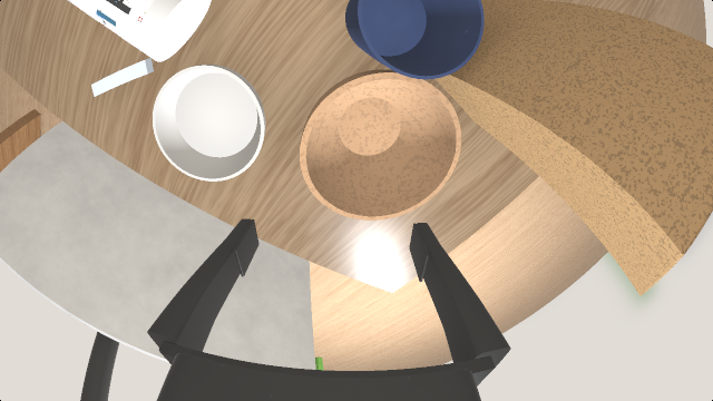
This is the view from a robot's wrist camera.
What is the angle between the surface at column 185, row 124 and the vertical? ~90 degrees
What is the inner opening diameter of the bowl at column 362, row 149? ~4.0 inches
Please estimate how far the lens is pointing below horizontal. ~51 degrees
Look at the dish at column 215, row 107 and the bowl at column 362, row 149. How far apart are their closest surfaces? ~1.1 inches
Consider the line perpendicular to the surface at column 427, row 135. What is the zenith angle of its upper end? ~57 degrees
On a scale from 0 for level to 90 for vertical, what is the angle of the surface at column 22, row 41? ~0 degrees
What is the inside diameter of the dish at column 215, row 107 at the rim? ~3.4 inches
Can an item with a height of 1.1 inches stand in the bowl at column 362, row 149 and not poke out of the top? yes
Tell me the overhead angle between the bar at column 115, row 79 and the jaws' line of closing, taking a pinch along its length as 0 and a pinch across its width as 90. ~2 degrees
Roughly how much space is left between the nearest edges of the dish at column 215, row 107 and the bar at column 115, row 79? ~1.1 inches
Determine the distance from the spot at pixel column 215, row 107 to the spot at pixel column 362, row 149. ~5.0 inches
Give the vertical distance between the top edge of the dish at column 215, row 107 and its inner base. ~0.9 inches
